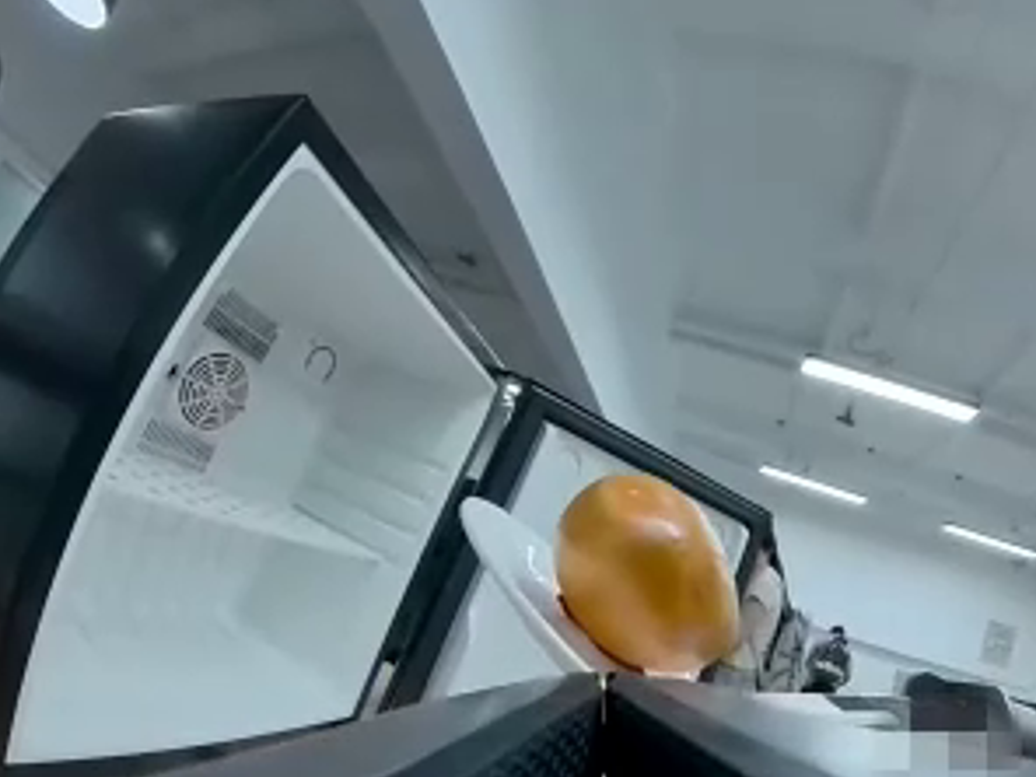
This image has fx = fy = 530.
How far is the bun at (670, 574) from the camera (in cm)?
21.2
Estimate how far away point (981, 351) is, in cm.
361.0
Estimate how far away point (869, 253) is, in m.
3.348
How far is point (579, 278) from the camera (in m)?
2.665
